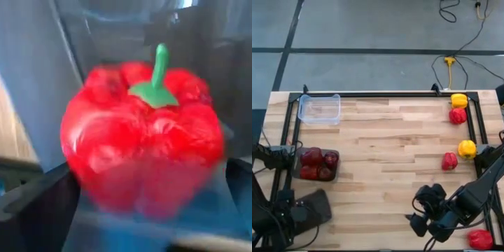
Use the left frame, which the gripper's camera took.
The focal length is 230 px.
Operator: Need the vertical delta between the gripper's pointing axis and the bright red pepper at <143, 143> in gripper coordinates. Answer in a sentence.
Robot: In end-effector coordinates, the vertical delta from the gripper's pointing axis to the bright red pepper at <143, 143> is 2.2 cm up.
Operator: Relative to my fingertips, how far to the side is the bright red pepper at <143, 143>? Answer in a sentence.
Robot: The horizontal offset in the image from the tool tip to the bright red pepper at <143, 143> is 0.7 cm left.
